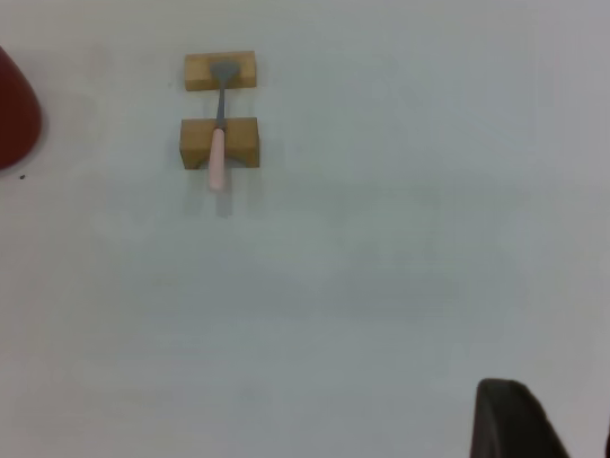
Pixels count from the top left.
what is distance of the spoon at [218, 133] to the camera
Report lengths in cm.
Around 53.7 cm
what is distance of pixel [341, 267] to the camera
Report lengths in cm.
Around 51.9 cm
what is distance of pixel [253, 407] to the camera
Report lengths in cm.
Around 46.7 cm
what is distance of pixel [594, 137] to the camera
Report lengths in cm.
Around 58.0 cm
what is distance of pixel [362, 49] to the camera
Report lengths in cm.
Around 62.5 cm
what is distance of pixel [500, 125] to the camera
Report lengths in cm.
Around 58.5 cm
